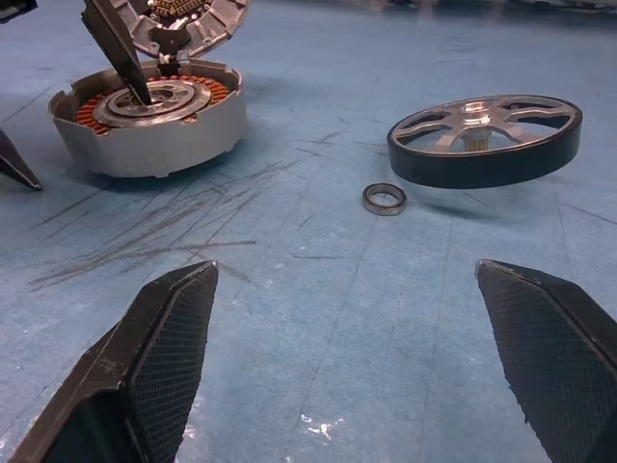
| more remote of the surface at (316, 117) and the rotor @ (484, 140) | the surface at (316, 117) |
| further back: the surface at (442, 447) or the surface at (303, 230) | the surface at (303, 230) |
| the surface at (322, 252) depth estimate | 0.16 metres |
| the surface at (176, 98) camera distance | 0.21 metres |
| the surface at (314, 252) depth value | 0.16 metres |
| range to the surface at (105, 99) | 0.21 metres |
